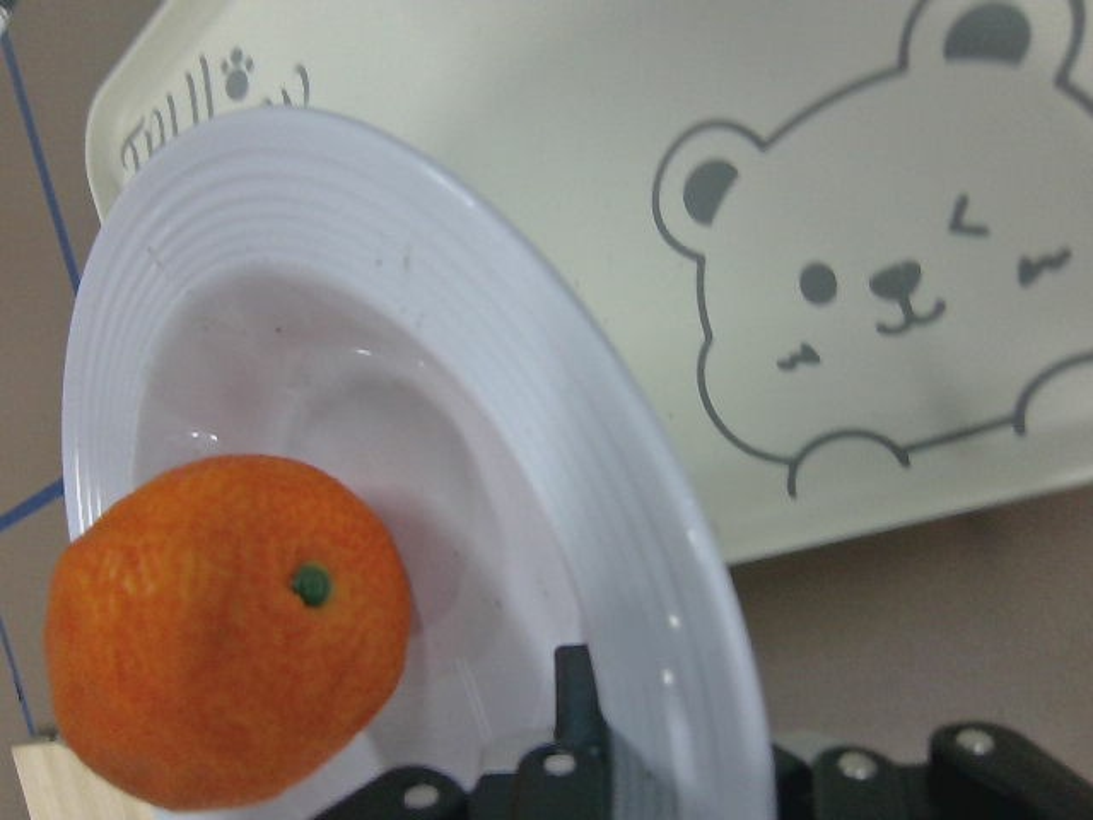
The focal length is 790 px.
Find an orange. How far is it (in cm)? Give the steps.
Pixel: (229, 615)
Edges: (120, 502), (325, 759)
Size in pixels = √((325 - 120)² + (759 - 502)²) = 329 px
Physical size ≈ 6.5 cm
Distance = focal length · physical size / size in pixels = 790 · 6.5 / 329 = 15.6 cm
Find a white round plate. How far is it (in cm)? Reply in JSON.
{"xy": [301, 294], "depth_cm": 14.5}
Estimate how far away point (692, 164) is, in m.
0.216
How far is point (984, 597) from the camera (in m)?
0.191
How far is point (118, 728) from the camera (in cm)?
14.0
